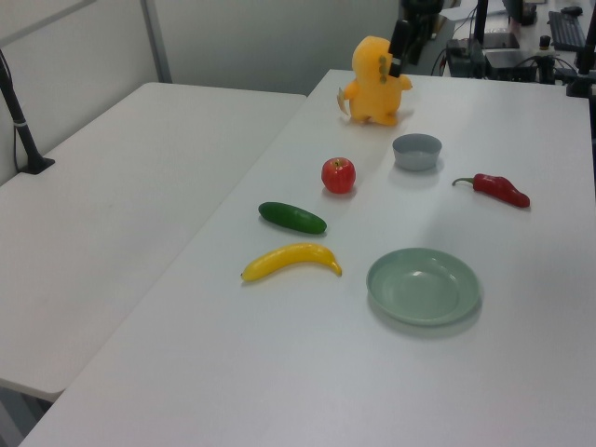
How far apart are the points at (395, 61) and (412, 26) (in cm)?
6.7
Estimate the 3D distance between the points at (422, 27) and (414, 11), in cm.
3.7
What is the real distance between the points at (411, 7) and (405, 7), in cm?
1.2
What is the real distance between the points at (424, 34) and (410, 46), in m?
0.064
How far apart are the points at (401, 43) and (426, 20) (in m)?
0.097
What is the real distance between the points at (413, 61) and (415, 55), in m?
0.014
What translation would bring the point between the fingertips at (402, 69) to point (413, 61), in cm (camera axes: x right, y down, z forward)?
2.5, -2.2, 2.9
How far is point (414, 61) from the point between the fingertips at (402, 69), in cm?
4.5
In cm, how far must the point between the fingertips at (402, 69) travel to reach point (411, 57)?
4.6
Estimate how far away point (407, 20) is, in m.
1.005
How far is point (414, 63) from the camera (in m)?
1.117
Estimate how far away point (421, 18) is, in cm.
101.5
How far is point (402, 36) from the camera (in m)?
0.987
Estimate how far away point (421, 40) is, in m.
1.093
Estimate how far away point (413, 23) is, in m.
0.999
